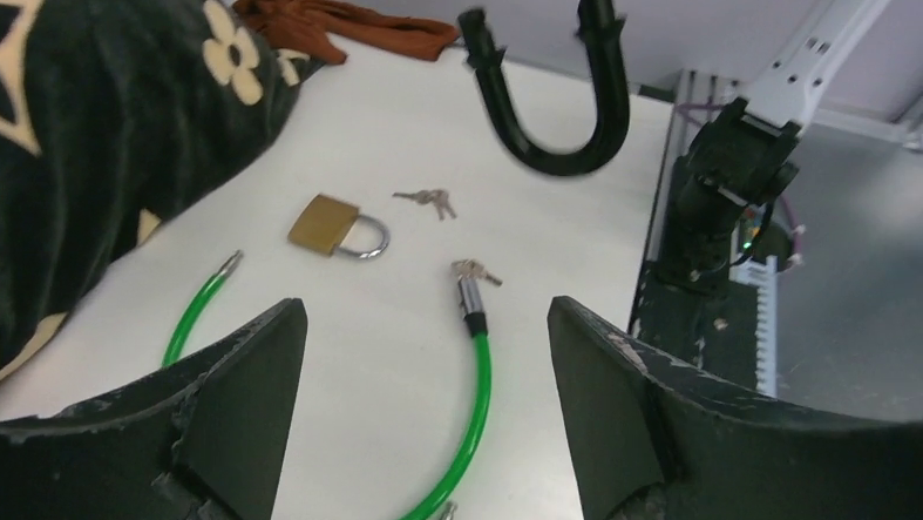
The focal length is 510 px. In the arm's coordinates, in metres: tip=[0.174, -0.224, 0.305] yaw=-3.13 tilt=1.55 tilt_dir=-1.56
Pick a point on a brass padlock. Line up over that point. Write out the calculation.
Brass padlock: pixel (327, 218)
Spot straight below the gripper: (432, 511)
Gap right in the image: about -0.110 m
Gap up in the image: about 0.279 m
Image right, in the arm's axes = (cos(yaw), sin(yaw)) = (cos(-3.13), sin(-3.13)) = (-1.000, -0.012)
Image up, in the arm's axes = (-sin(yaw), cos(yaw)) = (0.012, -1.000)
Move = gap right * image right + gap up * image up = -0.110 * (-1.000, -0.012) + 0.279 * (0.012, -1.000) = (0.113, -0.278) m
Target = tip + move = (0.174, -0.224) + (0.113, -0.278) = (0.287, -0.502) m
Length of the move = sqrt(0.113^2 + (-0.278)^2) = 0.300 m
Lined up to begin with (within 0.02 m)? 0.300 >= 0.02, so no
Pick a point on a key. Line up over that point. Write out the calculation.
Key: pixel (468, 268)
Spot straight below the gripper: (432, 511)
Gap right in the image: about 0.038 m
Gap up in the image: about 0.221 m
Image right, in the arm's axes = (cos(yaw), sin(yaw)) = (cos(-3.13), sin(-3.13)) = (-1.000, -0.012)
Image up, in the arm's axes = (-sin(yaw), cos(yaw)) = (0.012, -1.000)
Move = gap right * image right + gap up * image up = 0.038 * (-1.000, -0.012) + 0.221 * (0.012, -1.000) = (-0.035, -0.221) m
Target = tip + move = (0.174, -0.224) + (-0.035, -0.221) = (0.139, -0.445) m
Length of the move = sqrt((-0.035)^2 + (-0.221)^2) = 0.224 m
Lined up to begin with (within 0.02 m)? 0.224 >= 0.02, so no
